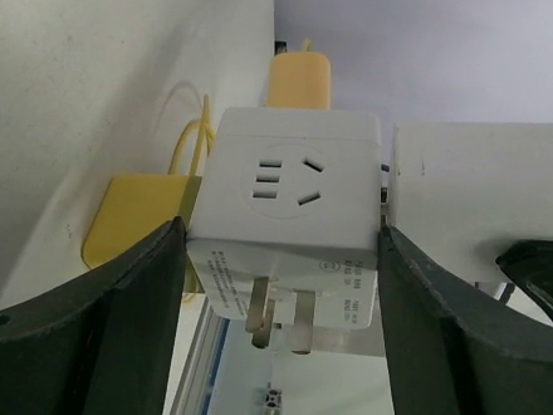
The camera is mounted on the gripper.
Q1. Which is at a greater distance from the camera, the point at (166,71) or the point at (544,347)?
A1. the point at (166,71)

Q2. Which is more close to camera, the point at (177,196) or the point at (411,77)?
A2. the point at (177,196)

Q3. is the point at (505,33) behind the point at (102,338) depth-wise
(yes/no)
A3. yes

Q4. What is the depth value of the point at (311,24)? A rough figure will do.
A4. 66 cm

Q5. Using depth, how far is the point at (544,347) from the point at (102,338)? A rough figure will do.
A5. 7 cm

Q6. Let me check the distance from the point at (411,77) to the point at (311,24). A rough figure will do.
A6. 17 cm

